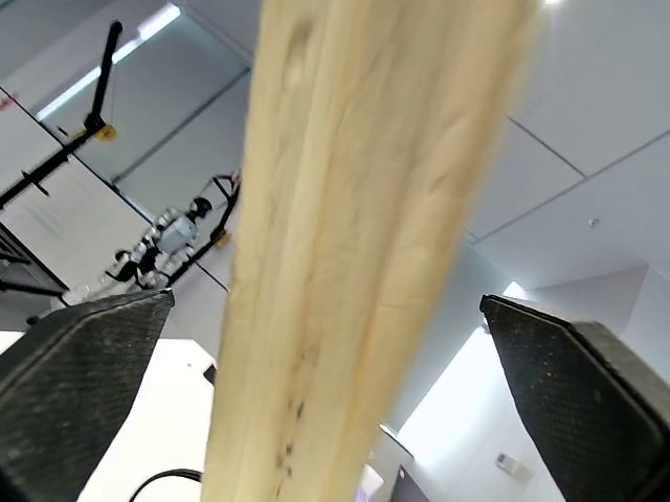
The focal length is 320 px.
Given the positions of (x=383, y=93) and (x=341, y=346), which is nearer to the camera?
(x=383, y=93)

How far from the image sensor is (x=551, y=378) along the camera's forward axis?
0.223 feet

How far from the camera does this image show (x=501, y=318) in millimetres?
84

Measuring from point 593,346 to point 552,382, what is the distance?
1.6cm

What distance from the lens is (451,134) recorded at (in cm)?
6.5

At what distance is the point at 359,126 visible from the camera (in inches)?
2.52

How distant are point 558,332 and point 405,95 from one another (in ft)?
0.181

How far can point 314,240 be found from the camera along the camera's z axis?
0.075 metres

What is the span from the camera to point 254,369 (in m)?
0.088

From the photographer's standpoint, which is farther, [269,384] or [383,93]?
[269,384]

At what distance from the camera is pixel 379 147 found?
65 millimetres

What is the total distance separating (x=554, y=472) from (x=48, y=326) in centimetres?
10.6

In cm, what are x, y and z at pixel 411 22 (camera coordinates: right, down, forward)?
(1.4, -4.5, 5.7)

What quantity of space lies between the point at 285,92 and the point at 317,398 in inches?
3.02

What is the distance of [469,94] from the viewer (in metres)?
0.062

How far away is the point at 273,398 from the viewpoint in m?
0.090

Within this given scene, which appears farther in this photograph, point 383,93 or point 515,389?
point 515,389

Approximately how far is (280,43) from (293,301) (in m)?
0.057

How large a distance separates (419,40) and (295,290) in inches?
2.27

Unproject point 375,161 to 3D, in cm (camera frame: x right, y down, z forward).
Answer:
(0.8, -2.4, 6.7)

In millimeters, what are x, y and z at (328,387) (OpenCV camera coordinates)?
(-2, 32, 88)
